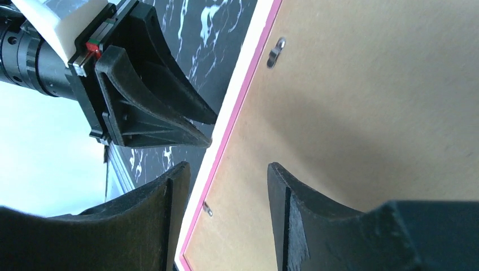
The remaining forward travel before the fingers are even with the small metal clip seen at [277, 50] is 9 cm.
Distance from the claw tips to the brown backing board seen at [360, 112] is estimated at 9 cm.
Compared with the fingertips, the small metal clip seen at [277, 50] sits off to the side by 4 cm right.
